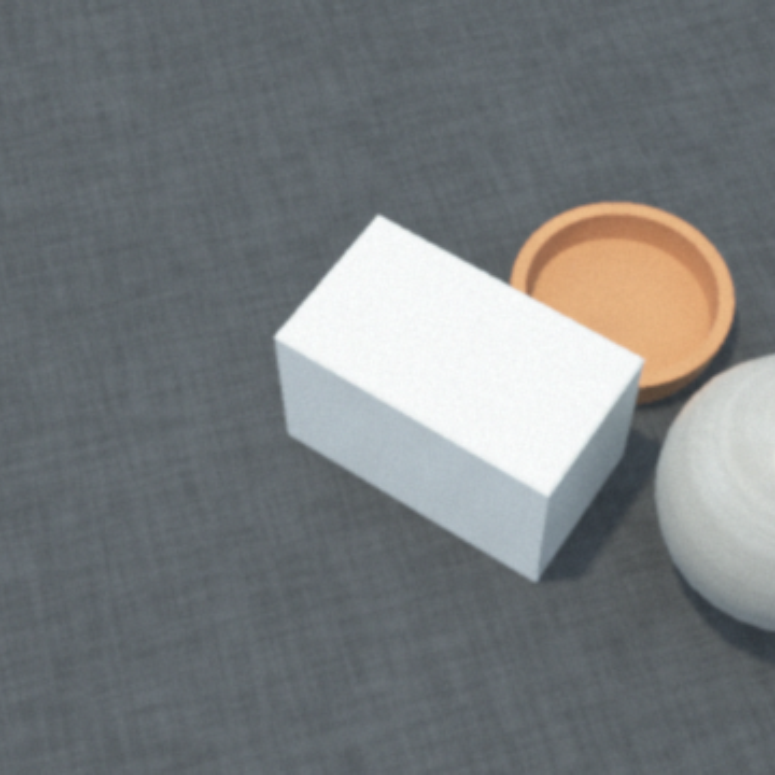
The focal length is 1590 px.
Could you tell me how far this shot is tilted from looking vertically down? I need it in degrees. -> 31
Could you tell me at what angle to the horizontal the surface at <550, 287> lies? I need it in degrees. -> 0
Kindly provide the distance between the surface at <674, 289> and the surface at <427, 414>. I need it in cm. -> 11
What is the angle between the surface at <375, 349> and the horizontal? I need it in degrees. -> 0
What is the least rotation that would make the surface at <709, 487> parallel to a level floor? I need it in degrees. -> 52
